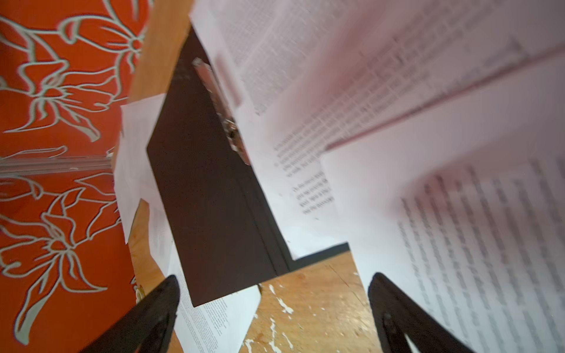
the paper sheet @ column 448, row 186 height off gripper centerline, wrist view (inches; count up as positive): +1.3
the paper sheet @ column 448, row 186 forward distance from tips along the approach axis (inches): 1.1
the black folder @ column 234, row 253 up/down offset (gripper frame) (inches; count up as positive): -4.2
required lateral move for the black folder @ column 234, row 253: left
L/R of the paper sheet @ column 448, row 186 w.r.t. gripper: right
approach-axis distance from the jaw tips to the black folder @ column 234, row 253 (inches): 4.5
